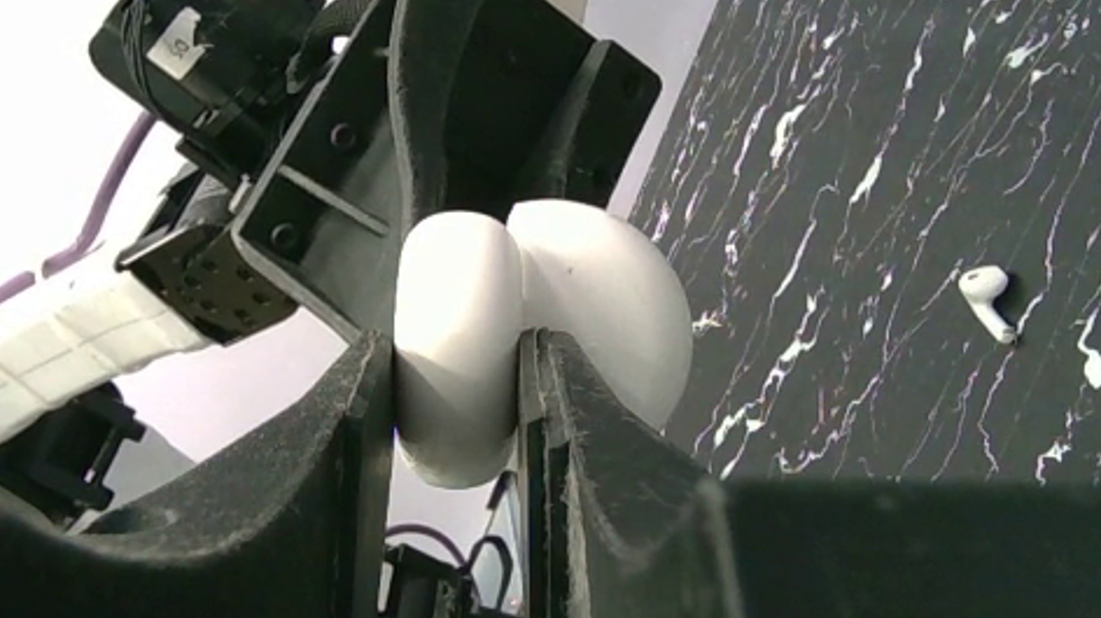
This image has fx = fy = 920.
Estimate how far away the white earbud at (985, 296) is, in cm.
35.4
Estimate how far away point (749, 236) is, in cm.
57.8
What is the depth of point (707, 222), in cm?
65.4
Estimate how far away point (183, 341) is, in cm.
38.8
